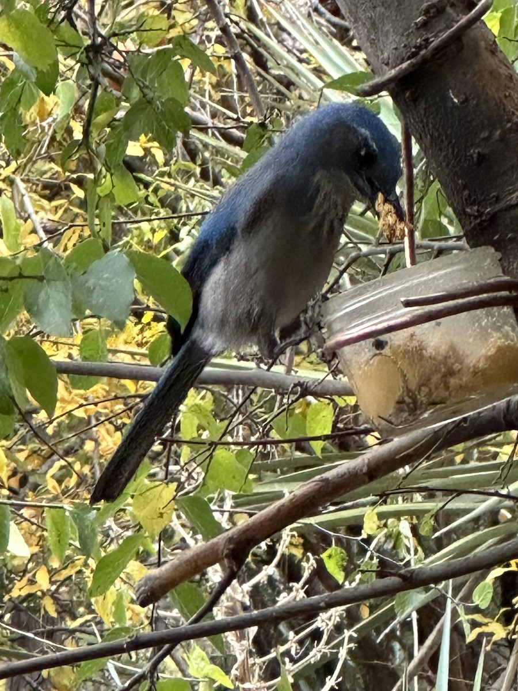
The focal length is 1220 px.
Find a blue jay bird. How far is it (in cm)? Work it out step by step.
Location: (265, 255)
Opposite edges: (91, 501), (367, 109)
Span in pixels = sqrt((367 - 91)^2 + (501 - 109)^2) = 479 px
Real span ≈ 26.0 cm
Depth = focal length * real span / span in pixels = 1220 * 26.0 / 479 = 66.2 cm
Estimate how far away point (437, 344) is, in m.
0.459
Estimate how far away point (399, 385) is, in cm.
46.4
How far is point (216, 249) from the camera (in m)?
0.691
